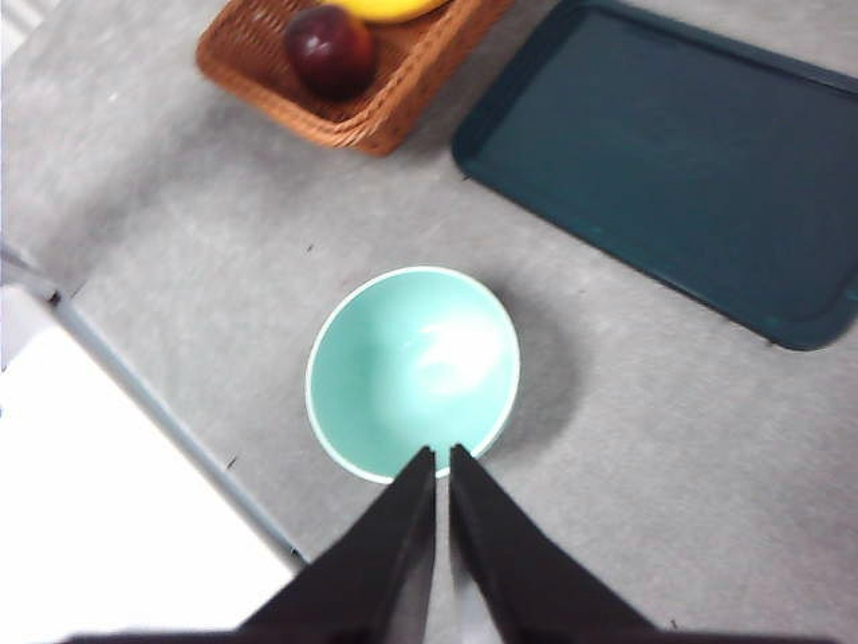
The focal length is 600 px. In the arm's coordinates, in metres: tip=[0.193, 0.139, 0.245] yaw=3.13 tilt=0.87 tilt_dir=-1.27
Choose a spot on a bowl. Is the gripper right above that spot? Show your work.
Bowl: at (414, 369)
Where the gripper would land: (583, 554)
Error right in the image ≈ -0.092 m
Error up in the image ≈ 0.108 m
Image right, in the arm's axes = (cos(yaw), sin(yaw)) = (cos(3.13), sin(3.13)) = (-1.000, 0.012)
Image up, in the arm's axes = (-sin(yaw), cos(yaw)) = (-0.012, -1.000)
Move = error right × image right + error up × image up = -0.092 × (-1.000, 0.012) + 0.108 × (-0.012, -1.000) = (0.091, -0.109) m
New position = tip + move = (0.193, 0.139) + (0.091, -0.109) = (0.284, 0.030) m
Length of the move = √(0.091² + (-0.109)²) = 0.142 m
Lined up (within 0.02 m)? 0.142 ≥ 0.02, so no
